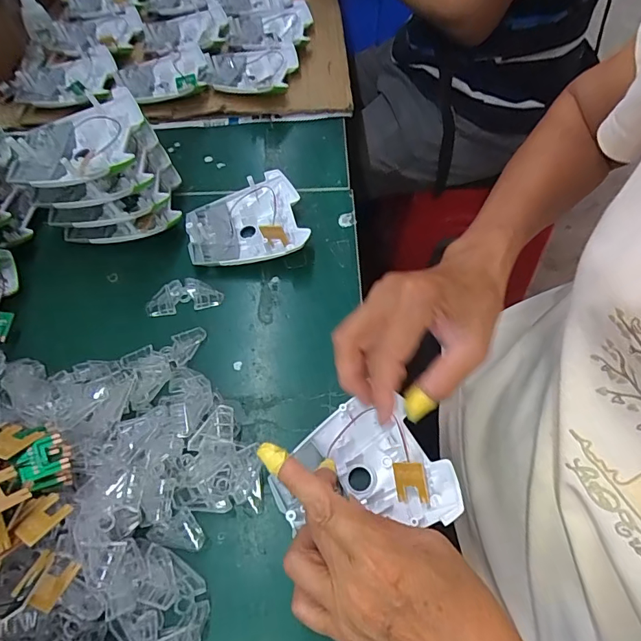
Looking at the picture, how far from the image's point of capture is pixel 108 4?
648 millimetres

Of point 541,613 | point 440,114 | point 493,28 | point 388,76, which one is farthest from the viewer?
point 388,76

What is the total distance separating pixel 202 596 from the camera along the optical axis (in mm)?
278

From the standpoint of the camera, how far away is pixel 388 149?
0.703 m

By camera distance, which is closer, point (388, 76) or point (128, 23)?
point (128, 23)

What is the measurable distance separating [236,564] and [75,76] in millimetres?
597

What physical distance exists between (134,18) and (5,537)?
2.207 ft

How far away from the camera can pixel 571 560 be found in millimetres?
310

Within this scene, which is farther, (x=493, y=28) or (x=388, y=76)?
(x=388, y=76)

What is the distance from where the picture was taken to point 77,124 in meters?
0.402

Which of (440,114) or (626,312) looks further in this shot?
(440,114)

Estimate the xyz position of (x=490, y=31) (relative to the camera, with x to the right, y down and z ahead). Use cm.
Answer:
(22.4, -38.2, 59.0)

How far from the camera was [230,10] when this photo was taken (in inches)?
24.91

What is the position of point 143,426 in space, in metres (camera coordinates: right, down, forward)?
(-0.126, 0.075, 0.317)

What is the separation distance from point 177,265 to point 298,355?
0.145m

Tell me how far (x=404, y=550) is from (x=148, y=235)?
0.339 metres

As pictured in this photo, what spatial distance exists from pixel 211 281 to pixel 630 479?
13.62 inches

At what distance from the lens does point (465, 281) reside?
28.1 centimetres

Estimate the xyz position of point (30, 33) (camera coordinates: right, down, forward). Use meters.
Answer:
(-0.411, -0.406, 0.632)

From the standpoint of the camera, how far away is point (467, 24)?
0.566 metres

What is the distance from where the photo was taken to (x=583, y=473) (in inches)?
11.30

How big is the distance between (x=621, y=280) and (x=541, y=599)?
0.782ft

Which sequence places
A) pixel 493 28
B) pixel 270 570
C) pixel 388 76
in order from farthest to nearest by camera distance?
pixel 388 76 → pixel 493 28 → pixel 270 570
